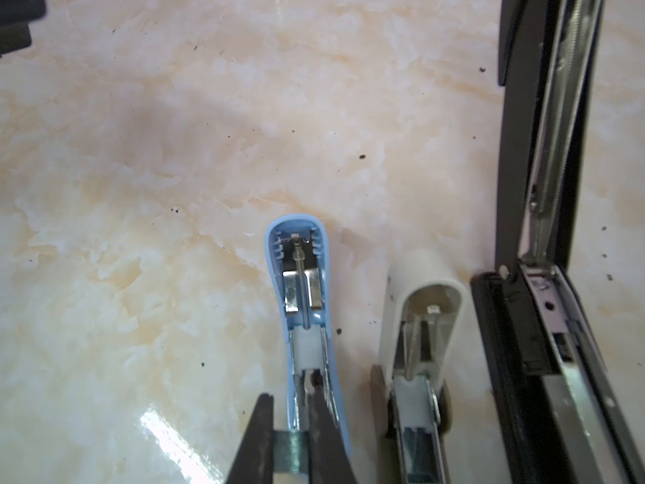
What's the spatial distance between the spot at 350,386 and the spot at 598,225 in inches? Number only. 6.3
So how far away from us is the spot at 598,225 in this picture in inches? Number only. 7.1
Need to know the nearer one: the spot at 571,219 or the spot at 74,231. spot at 571,219
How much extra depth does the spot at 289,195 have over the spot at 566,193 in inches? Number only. 2.1
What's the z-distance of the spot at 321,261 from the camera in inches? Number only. 5.2
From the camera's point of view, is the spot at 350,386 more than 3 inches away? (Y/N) Y
